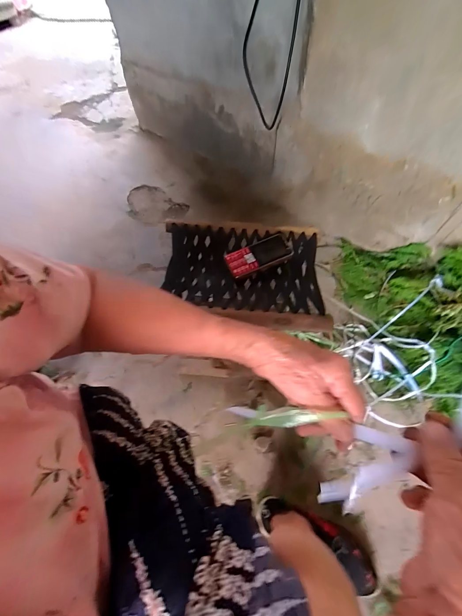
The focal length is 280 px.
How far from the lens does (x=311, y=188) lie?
0.93 m

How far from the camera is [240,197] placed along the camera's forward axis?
1.05 metres

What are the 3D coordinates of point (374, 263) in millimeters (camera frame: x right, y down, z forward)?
(447, -138, 865)

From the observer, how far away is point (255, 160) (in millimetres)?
1040

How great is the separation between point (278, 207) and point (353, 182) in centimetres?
27.1

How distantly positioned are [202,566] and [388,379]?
636 millimetres

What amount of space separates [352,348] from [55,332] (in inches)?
27.36

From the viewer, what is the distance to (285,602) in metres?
0.21

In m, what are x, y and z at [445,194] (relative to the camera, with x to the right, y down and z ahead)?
(0.563, -0.298, 0.728)

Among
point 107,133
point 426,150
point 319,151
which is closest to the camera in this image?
point 426,150

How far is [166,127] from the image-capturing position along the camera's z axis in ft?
4.05

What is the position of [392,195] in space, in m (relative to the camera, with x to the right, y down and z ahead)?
(0.460, -0.320, 0.790)

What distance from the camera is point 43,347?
0.22 m

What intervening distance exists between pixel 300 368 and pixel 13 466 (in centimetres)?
21.4

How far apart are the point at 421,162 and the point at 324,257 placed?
1.123 ft

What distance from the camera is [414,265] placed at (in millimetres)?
832

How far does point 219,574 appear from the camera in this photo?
21.8 centimetres

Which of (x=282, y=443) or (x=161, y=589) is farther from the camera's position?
(x=282, y=443)

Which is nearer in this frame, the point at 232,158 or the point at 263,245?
the point at 263,245

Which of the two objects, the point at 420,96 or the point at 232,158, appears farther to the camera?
the point at 232,158

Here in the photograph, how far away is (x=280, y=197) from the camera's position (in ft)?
3.33

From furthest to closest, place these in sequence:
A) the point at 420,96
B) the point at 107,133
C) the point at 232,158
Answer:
1. the point at 107,133
2. the point at 232,158
3. the point at 420,96

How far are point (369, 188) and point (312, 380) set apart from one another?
0.77 m
